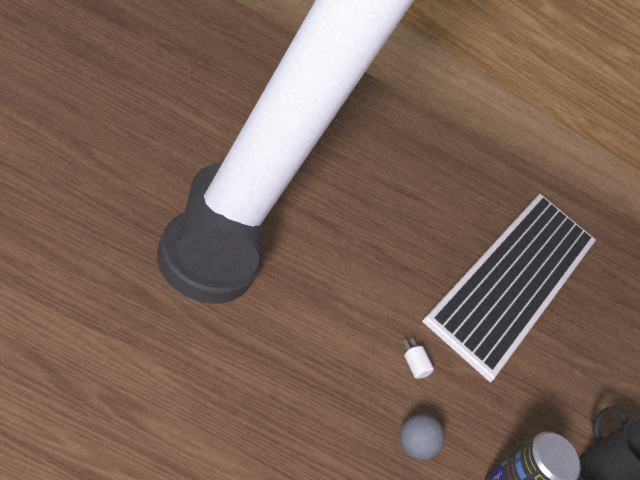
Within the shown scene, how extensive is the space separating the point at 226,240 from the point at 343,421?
0.906 ft

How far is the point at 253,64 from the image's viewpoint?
4.477 ft

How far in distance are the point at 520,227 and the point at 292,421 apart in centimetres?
58.8

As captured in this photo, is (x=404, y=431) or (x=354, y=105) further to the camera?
(x=354, y=105)

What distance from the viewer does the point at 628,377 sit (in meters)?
1.232

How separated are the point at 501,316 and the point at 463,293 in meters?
0.069

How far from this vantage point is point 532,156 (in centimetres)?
285.8

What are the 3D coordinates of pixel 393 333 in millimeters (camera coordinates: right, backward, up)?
(105, -1107, -134)

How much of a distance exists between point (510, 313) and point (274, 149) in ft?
1.761

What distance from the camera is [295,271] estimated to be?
1110mm

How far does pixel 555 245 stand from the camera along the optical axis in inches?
52.79

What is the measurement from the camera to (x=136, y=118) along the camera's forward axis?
117.8cm

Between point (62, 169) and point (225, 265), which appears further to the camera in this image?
point (62, 169)

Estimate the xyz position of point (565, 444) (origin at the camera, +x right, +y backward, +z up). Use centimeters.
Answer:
(29.7, -93.9, -24.8)

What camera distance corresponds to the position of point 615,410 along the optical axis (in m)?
1.068

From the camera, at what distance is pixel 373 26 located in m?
0.721

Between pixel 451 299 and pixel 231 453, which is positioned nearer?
pixel 231 453
